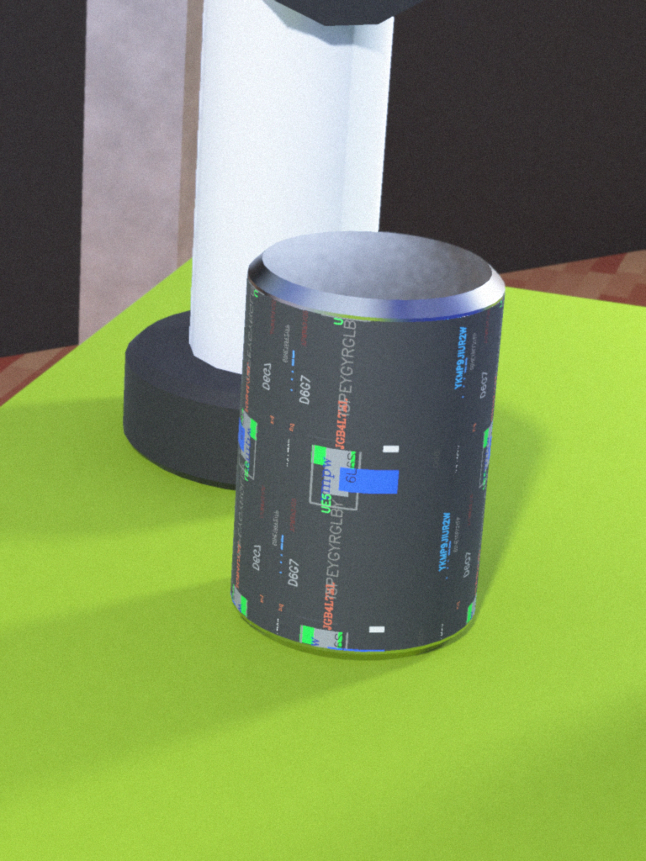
Measured from the camera, the point at [187, 215] sits behind the can @ [364, 441] by 2401 mm.
Looking through the camera, the point at [407, 406] is about 634 mm away.
The distance from the camera to the point at [154, 74] comes out to 2949 mm.
From the viewpoint of this photo, the point at [341, 338] is 627 mm away.
The distance separating the point at [251, 583] and the can @ [364, 441] is roughly 62 mm.
The point at [341, 338] and the point at [407, 406] are 27 mm apart.
